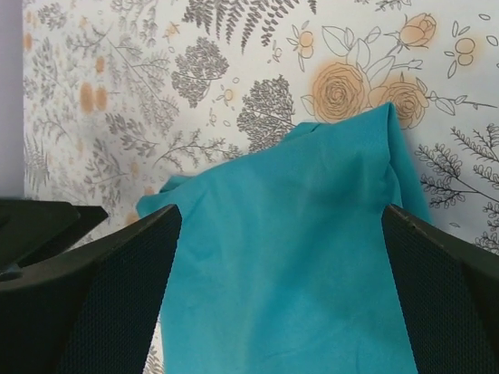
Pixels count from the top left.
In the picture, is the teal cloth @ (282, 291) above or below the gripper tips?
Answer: In the picture, the teal cloth @ (282, 291) is below the gripper tips.
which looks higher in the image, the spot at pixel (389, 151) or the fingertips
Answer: In the image, the spot at pixel (389, 151) appears higher than the fingertips.
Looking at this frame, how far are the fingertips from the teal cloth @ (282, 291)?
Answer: Close to 9.3 centimetres.
